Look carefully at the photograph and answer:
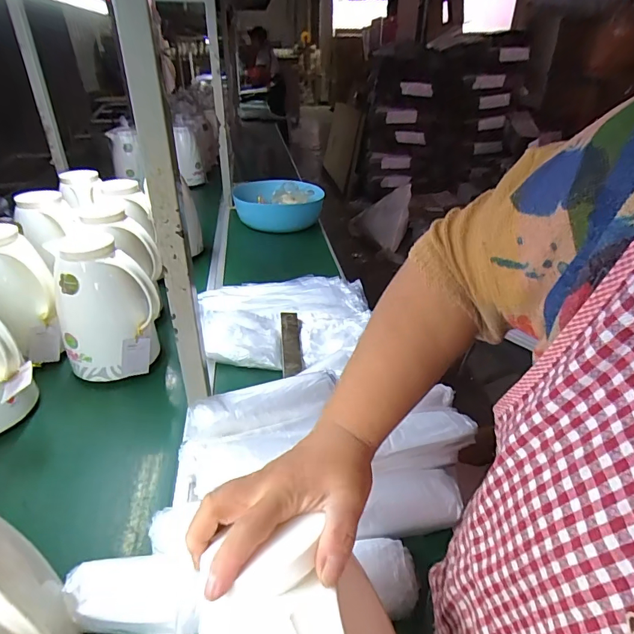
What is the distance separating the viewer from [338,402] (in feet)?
1.121

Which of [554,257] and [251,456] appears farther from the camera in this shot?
[251,456]

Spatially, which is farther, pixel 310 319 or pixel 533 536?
pixel 310 319

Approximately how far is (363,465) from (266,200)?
4.641ft

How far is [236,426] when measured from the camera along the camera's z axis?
58.3 cm

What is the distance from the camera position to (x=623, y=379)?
19.7 cm

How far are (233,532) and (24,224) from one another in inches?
37.79

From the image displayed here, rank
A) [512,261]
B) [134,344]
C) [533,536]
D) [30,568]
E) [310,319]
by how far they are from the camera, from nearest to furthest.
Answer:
[533,536] → [512,261] → [30,568] → [134,344] → [310,319]

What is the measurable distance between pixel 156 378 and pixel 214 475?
37.9 cm

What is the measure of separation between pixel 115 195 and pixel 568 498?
1087 millimetres

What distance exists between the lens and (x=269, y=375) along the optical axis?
0.844m

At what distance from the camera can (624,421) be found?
7.55 inches

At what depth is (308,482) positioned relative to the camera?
0.289m

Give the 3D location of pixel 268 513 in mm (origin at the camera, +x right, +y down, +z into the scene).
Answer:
(-31, 125, 269)

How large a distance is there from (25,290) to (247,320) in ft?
1.344

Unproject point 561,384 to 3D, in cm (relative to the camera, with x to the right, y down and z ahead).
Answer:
(12.8, 3.5, 22.1)

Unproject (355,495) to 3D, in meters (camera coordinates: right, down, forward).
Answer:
(0.026, 0.120, 0.285)

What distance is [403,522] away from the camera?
0.540 m

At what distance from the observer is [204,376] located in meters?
0.603

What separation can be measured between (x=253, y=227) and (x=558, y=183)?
132.4 centimetres

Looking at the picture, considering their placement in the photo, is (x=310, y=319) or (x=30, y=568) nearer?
(x=30, y=568)

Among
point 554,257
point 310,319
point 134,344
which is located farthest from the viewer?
point 310,319

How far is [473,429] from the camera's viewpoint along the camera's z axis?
615mm
